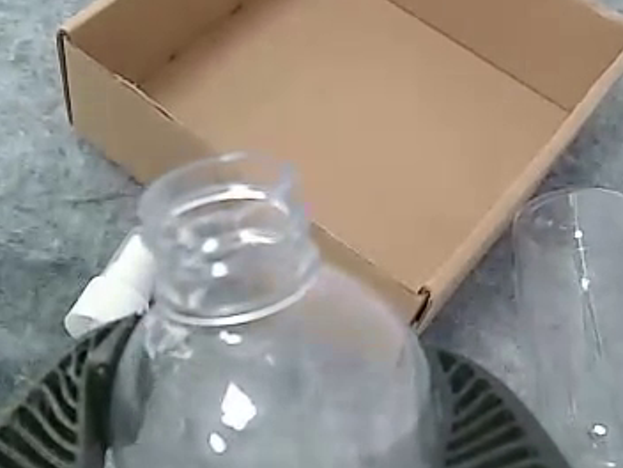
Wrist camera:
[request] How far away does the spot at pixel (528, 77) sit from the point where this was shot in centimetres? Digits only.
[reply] 37.4
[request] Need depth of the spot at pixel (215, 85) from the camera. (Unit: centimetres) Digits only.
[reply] 35.3
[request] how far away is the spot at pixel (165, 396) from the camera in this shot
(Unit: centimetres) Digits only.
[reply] 10.8
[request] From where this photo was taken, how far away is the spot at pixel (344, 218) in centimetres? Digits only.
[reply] 32.6
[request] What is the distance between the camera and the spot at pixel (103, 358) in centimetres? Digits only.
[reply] 11.6
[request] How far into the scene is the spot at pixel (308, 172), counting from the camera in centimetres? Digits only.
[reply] 33.6
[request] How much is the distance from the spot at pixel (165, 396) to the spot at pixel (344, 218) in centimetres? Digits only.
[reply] 22.2
